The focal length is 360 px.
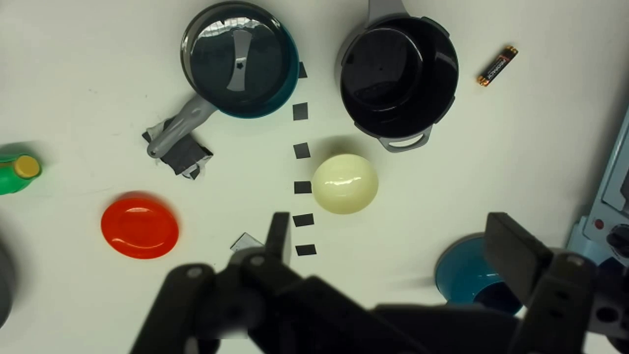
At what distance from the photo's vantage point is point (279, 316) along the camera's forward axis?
9.7cm

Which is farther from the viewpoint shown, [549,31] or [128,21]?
[549,31]

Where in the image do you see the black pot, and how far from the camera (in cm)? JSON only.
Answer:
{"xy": [398, 83], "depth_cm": 41.7}

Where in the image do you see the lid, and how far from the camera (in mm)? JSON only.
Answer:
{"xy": [220, 64], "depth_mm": 378}

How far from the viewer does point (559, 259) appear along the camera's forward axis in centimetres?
11.5

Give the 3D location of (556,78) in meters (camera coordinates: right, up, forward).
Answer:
(0.286, 0.118, 0.428)

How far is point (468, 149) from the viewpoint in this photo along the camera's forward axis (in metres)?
0.463

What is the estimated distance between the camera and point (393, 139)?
0.365m

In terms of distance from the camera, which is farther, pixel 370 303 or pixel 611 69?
pixel 370 303

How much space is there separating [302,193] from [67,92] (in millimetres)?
295

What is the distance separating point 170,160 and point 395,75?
0.286 meters

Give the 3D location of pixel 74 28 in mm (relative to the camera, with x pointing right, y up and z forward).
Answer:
(-252, 156, 377)

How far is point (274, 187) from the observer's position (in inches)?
18.55

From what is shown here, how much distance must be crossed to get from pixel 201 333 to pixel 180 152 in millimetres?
374

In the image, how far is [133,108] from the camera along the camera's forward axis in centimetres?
41.6

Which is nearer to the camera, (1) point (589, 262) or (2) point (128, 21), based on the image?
(1) point (589, 262)

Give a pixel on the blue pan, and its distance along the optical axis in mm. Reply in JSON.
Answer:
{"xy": [283, 93], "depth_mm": 400}

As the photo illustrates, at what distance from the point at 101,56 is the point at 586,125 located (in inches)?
22.91

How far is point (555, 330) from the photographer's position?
0.078 m

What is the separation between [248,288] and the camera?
0.110 m
